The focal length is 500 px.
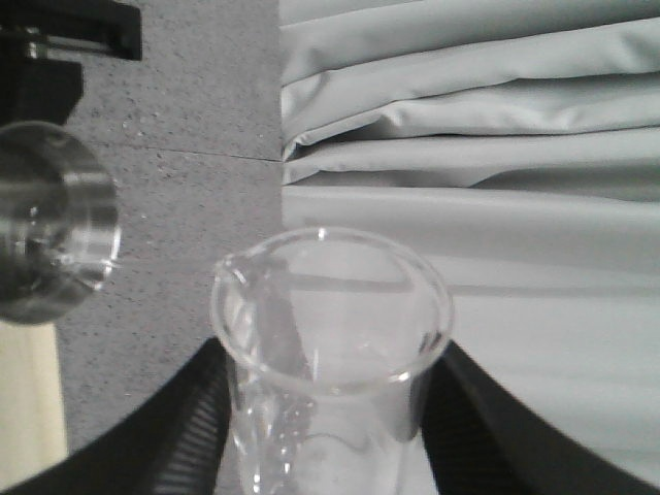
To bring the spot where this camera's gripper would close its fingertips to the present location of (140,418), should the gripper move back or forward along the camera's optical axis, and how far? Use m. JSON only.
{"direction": "back", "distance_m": 0.036}

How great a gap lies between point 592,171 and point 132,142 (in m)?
0.397

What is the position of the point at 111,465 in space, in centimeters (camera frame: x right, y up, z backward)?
(-3.0, -3.1, -6.8)

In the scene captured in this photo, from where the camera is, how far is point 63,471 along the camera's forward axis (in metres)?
0.067

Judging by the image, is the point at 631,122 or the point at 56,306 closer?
the point at 56,306

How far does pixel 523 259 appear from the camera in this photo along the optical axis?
1.712ft

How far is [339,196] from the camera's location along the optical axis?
550 millimetres

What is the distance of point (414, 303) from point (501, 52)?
0.389 m

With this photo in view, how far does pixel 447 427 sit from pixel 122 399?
316 millimetres

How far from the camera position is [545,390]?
1.731ft

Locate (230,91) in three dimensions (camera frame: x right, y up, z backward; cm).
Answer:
(-9.6, 13.5, -47.0)

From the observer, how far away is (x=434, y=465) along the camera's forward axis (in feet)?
0.348

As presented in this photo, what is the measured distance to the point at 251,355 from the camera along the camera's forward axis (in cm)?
13.0

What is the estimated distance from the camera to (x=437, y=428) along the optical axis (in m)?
0.103

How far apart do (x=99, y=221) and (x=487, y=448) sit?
0.104m

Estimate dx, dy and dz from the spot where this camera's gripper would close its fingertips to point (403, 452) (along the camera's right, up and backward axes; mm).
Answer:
(17, -22, -10)

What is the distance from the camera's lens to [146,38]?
36.4 centimetres

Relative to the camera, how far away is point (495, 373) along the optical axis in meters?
0.542

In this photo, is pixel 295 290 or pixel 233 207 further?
pixel 233 207

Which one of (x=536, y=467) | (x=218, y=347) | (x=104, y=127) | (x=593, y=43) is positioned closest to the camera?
(x=536, y=467)

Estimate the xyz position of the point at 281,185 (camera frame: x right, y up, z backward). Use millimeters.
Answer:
(-61, 59, -576)

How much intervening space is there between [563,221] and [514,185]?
5.8 centimetres

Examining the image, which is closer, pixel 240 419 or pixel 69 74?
pixel 240 419

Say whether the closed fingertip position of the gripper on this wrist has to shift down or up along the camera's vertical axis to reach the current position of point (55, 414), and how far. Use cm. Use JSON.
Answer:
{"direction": "down", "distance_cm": 6.7}

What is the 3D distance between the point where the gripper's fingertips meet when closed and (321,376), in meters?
0.036

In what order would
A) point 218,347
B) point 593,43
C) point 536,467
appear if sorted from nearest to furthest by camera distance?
point 536,467 < point 218,347 < point 593,43

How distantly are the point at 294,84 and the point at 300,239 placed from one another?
19.09 inches
